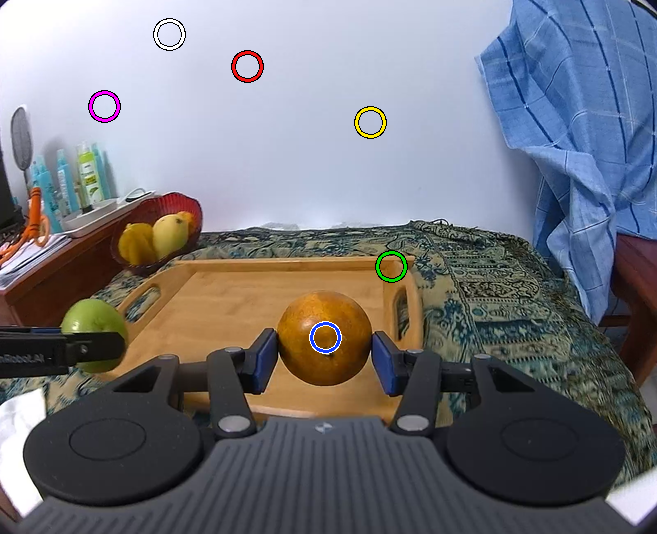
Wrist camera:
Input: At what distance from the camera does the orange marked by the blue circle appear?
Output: Somewhere near 12.9 centimetres.
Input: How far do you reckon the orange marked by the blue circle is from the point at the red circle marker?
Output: Around 70.1 centimetres, point to point.
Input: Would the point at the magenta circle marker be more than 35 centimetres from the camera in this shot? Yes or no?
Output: Yes.
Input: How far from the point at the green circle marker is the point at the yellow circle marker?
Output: Looks like 37.9 centimetres.
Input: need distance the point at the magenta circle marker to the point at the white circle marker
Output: The distance is about 31.9 centimetres.
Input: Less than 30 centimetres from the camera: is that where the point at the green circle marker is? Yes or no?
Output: No.
